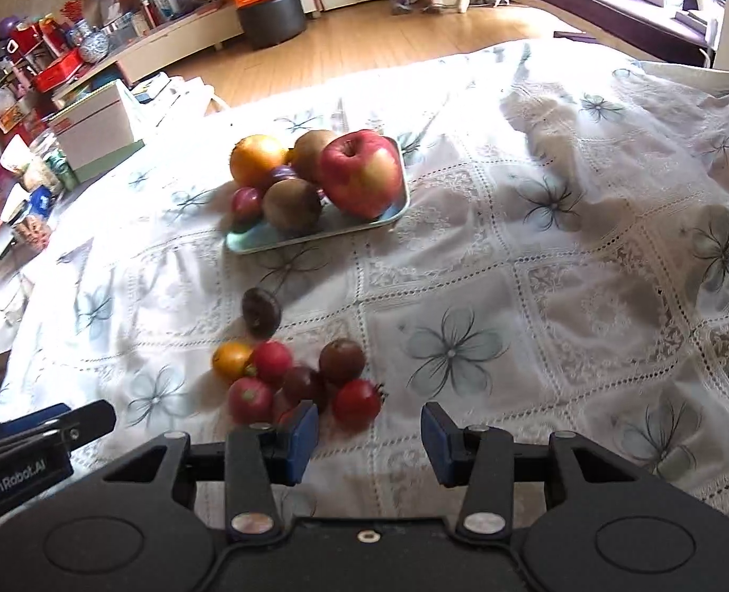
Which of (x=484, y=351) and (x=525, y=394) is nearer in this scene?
(x=525, y=394)

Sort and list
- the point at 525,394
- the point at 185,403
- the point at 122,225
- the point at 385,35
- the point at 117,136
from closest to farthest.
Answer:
1. the point at 525,394
2. the point at 185,403
3. the point at 122,225
4. the point at 117,136
5. the point at 385,35

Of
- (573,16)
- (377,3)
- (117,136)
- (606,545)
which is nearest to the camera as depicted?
(606,545)

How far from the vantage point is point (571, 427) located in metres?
0.229

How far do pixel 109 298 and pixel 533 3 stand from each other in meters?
1.747

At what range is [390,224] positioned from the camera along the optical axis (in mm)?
371

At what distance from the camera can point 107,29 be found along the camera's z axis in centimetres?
217.7

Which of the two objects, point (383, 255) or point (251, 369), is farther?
point (383, 255)

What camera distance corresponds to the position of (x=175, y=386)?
1.109 feet

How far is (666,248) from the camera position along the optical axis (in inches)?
10.25

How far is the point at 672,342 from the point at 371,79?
1.872ft

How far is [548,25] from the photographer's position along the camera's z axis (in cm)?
165.2

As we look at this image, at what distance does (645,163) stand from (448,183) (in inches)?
8.38

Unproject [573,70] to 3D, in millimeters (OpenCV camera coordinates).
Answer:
(313, -347, 467)

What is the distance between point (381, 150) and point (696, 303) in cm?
30.0

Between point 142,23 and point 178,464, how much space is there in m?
3.571

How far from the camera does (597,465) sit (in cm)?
6.9

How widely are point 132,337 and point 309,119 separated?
1.244 ft

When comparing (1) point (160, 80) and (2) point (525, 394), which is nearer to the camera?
(2) point (525, 394)

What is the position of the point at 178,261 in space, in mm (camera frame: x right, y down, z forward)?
(-209, -41, 411)

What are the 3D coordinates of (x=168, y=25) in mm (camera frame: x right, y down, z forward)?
(-1417, -1969, 2090)

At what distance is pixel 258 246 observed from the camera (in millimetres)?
391

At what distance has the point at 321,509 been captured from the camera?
0.243 metres
